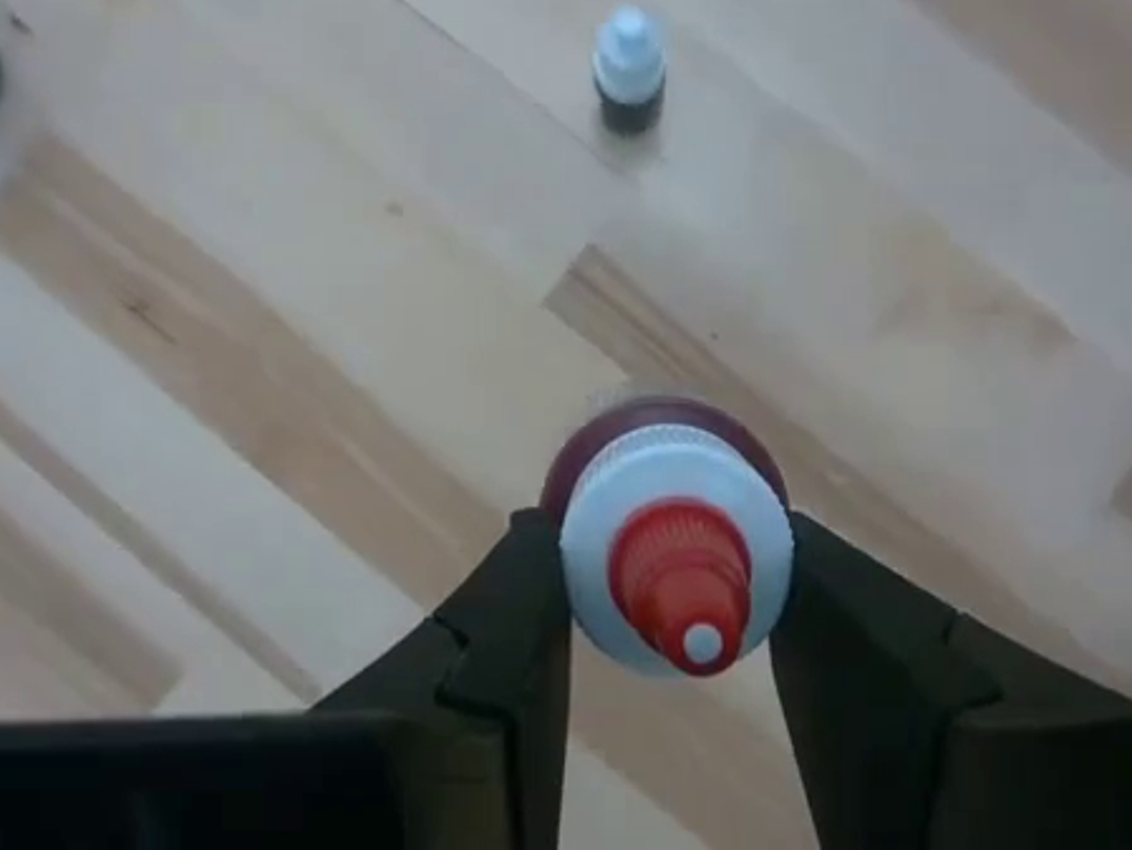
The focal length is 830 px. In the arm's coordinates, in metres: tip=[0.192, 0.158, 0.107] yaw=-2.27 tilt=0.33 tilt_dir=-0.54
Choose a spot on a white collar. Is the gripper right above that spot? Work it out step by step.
White collar: pixel (588, 561)
Where the gripper would land: (667, 540)
Offset right in the image ~ -0.009 m
Offset up in the image ~ 0.001 m
Image right, in the arm's axes = (cos(yaw), sin(yaw)) = (cos(-2.27), sin(-2.27)) = (-0.644, -0.765)
Image up, in the arm's axes = (-sin(yaw), cos(yaw)) = (0.765, -0.644)
Move = offset right * image right + offset up * image up = -0.009 * (-0.644, -0.765) + 0.001 * (0.765, -0.644) = (0.007, 0.006) m
Goal = tip + move = (0.192, 0.158) + (0.007, 0.006) = (0.199, 0.164) m
Distance to move = sqrt(0.007**2 + 0.006**2) = 0.009 m
Lined up (within 0.02 m)? 0.009 < 0.02, so yes
